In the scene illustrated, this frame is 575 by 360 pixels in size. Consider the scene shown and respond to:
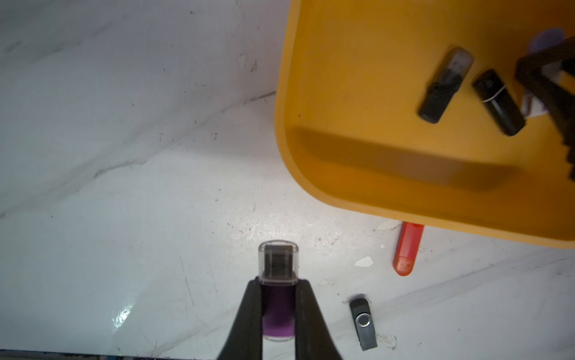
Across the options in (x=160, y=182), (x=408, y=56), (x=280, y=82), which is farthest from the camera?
(x=160, y=182)

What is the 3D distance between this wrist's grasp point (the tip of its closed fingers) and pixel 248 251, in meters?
0.11

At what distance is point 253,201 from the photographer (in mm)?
188

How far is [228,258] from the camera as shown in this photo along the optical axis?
0.20 m

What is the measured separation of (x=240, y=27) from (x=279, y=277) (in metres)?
0.17

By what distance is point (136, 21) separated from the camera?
6.23 inches

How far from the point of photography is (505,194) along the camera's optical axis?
0.618 ft

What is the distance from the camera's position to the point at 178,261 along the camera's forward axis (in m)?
0.20

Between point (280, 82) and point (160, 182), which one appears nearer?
point (280, 82)

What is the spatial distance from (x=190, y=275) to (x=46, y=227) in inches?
5.49

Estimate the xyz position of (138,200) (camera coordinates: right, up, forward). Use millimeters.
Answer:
(-133, -20, 186)

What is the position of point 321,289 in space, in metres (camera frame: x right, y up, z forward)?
(0.039, -0.108, 0.208)

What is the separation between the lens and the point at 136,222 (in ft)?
0.62

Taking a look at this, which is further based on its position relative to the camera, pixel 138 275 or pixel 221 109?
pixel 138 275

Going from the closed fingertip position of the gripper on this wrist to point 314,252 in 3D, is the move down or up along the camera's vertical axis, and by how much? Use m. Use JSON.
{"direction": "down", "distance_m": 0.019}

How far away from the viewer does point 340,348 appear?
223 millimetres

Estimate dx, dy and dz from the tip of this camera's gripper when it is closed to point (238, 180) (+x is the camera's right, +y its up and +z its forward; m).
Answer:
(-0.040, 0.048, 0.089)

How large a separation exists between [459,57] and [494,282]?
0.21 meters

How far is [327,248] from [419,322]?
134 mm

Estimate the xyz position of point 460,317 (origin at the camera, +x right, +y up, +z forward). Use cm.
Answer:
(19.3, -14.2, 21.9)

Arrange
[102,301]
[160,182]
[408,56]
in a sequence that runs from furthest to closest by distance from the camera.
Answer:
[102,301] → [160,182] → [408,56]

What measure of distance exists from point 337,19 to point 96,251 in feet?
0.95

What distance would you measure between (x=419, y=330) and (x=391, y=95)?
0.23 metres

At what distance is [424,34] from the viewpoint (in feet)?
0.53

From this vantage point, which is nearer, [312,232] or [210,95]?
[210,95]

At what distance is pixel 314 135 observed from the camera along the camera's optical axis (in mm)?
174

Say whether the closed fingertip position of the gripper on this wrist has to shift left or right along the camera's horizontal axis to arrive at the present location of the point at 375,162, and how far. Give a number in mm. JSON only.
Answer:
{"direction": "right", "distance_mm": 82}
